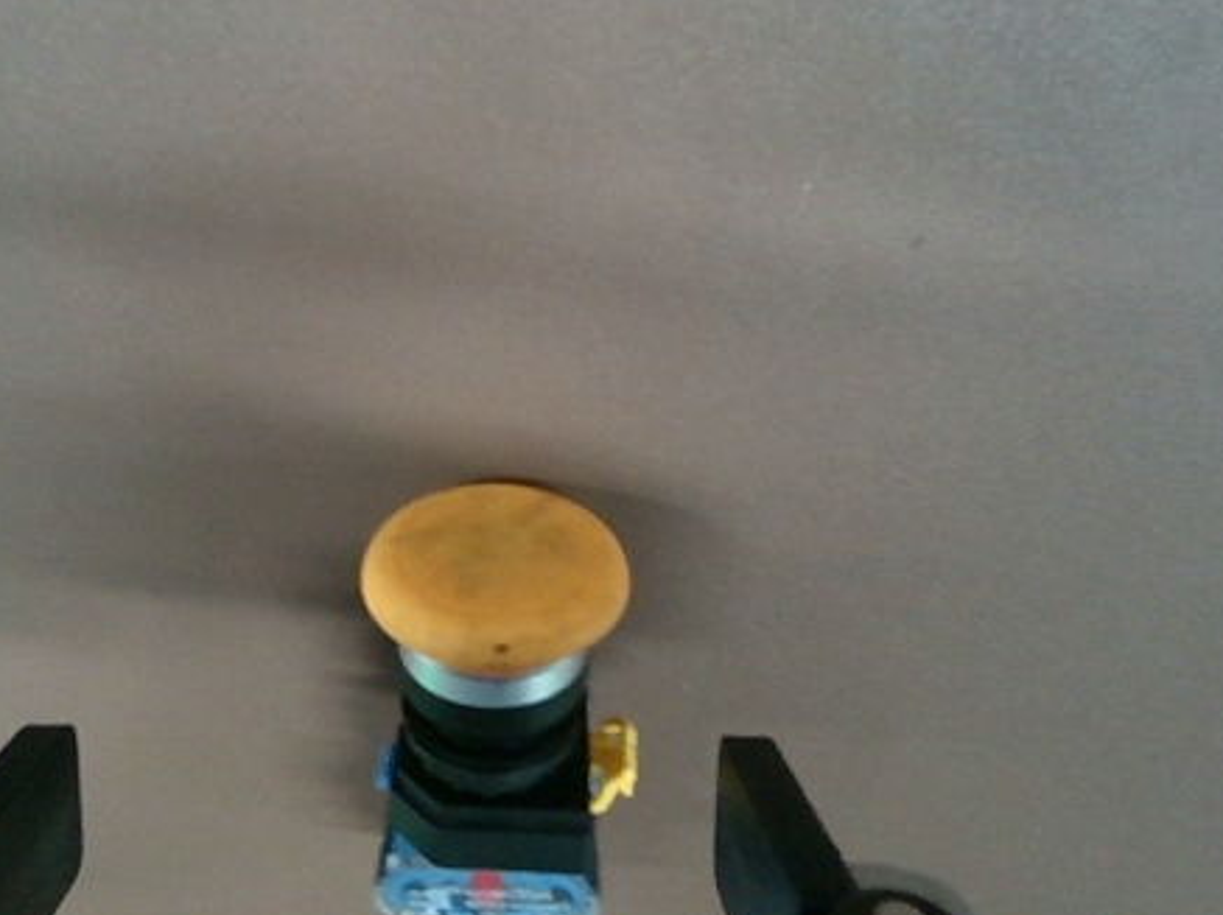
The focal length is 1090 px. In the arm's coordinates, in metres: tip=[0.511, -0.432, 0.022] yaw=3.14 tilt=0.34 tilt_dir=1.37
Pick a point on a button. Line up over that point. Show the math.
Button: pixel (493, 726)
Where the gripper would land: (402, 779)
Gap right in the image: about 0.015 m
Gap up in the image: about 0.016 m
Image right, in the arm's axes = (cos(yaw), sin(yaw)) = (cos(3.14), sin(3.14)) = (-1.000, 0.002)
Image up, in the arm's axes = (-sin(yaw), cos(yaw)) = (-0.002, -1.000)
Move = gap right * image right + gap up * image up = 0.015 * (-1.000, 0.002) + 0.016 * (-0.002, -1.000) = (-0.015, -0.016) m
Target = tip + move = (0.511, -0.432) + (-0.015, -0.016) = (0.496, -0.448) m
Distance to move = sqrt((-0.015)^2 + (-0.016)^2) = 0.022 m
Lined up to begin with (within 0.02 m)? 0.022 >= 0.02, so no
